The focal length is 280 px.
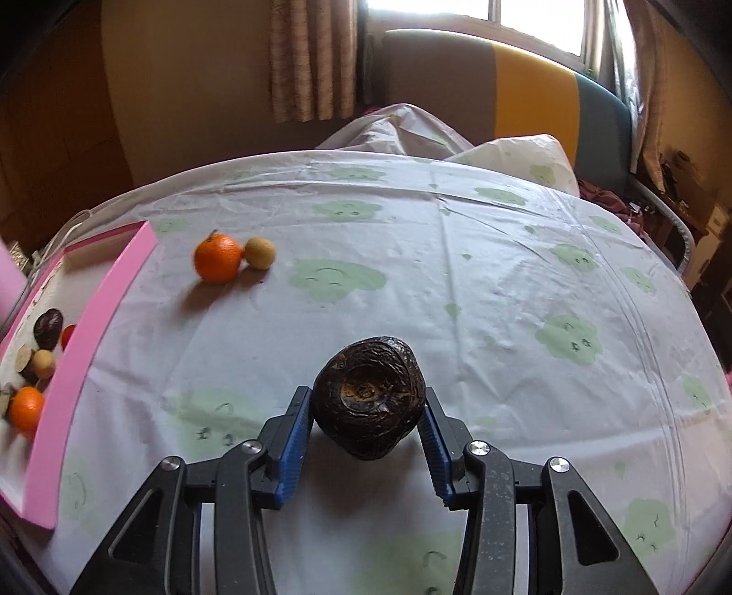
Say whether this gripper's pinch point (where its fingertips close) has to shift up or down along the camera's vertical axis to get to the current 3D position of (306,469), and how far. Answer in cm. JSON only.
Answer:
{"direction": "down", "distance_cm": 3.0}

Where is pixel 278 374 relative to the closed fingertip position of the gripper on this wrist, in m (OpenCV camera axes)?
(-0.047, -0.007, 0.016)

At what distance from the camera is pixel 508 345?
0.15 meters

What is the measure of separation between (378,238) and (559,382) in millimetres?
173

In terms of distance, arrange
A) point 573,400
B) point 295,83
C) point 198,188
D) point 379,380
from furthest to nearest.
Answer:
point 295,83, point 198,188, point 573,400, point 379,380

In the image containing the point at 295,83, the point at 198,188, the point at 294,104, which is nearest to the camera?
the point at 198,188

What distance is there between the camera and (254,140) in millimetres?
989

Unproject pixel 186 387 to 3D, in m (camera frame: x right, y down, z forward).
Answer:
(-0.102, 0.039, 0.135)

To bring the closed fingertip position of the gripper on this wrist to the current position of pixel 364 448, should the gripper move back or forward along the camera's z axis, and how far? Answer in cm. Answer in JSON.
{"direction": "back", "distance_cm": 3.6}

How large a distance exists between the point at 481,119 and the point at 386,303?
0.92 metres

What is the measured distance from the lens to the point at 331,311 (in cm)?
17.4

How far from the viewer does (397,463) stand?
11.3 cm

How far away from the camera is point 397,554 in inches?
3.35

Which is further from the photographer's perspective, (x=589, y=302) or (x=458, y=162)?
(x=458, y=162)

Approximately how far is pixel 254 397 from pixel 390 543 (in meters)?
0.10

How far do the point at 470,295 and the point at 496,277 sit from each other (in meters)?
0.03

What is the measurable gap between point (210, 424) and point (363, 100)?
1.14 meters

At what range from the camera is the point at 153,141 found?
94.9cm

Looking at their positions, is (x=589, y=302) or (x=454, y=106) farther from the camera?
(x=454, y=106)

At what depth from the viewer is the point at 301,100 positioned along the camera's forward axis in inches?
28.31

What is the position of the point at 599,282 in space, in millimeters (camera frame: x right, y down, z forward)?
(224, -35, 196)

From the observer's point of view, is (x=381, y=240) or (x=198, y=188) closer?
(x=381, y=240)

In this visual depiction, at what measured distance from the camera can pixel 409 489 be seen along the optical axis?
105 mm

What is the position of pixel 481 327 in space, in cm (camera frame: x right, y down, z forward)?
(7.3, 0.5, 16.5)

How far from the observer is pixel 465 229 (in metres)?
0.24

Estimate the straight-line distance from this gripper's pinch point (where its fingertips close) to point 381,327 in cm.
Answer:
4.9

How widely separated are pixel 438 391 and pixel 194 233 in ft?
0.88
